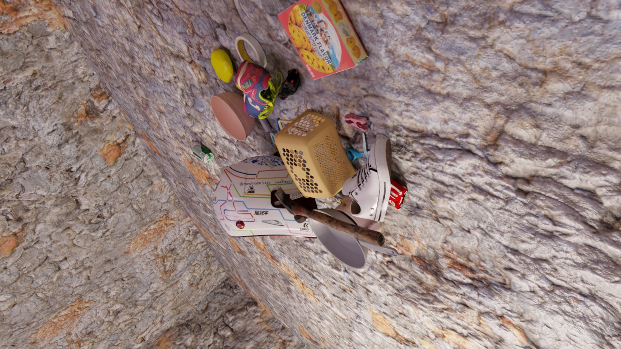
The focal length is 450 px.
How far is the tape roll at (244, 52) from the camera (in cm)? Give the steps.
Edges: (244, 33), (265, 68)
Physical size across the line of sight ≈ 9.7 cm
Size in pixels = √((265 - 244)² + (68 - 33)²) = 41 px
Depth = focal length × physical size / size in pixels = 450 × 9.7 / 41 = 106.5 cm
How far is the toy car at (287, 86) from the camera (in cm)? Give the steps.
Edges: (296, 69), (282, 99)
Physical size across the line of sight ≈ 7.6 cm
Size in pixels = √((296 - 282)² + (99 - 69)²) = 33 px
Depth = focal length × physical size / size in pixels = 450 × 7.6 / 33 = 103.6 cm
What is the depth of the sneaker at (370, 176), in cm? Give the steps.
Edges: (378, 139), (364, 219)
Physical size across the line of sight ≈ 17.1 cm
Size in pixels = √((378 - 364)² + (219 - 139)²) = 81 px
Depth = focal length × physical size / size in pixels = 450 × 17.1 / 81 = 95.0 cm
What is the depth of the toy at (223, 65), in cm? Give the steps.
Edges: (215, 49), (229, 82)
Physical size across the line of sight ≈ 9.8 cm
Size in pixels = √((229 - 215)² + (82 - 49)²) = 36 px
Depth = focal length × physical size / size in pixels = 450 × 9.8 / 36 = 122.5 cm
